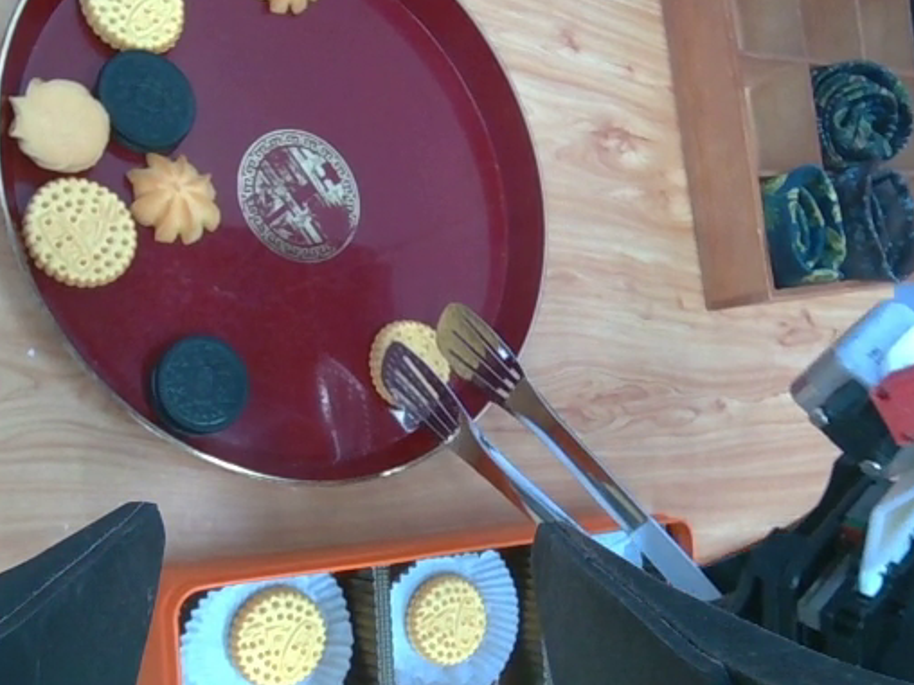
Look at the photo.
(1) To be placed on the orange compartment tray at (188, 579), does the red tray at (382, 229) have to go down or up in the frame?
A. down
B. up
Solution: A
(2) Looking at the gripper camera image, is the golden cookie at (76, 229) narrower than 6 cm?
A. Yes
B. No
Solution: A
(3) The golden cookie is the destination. Which way should the red tray at (382, 229) be pushed: left or right?
A. right
B. left
Solution: B
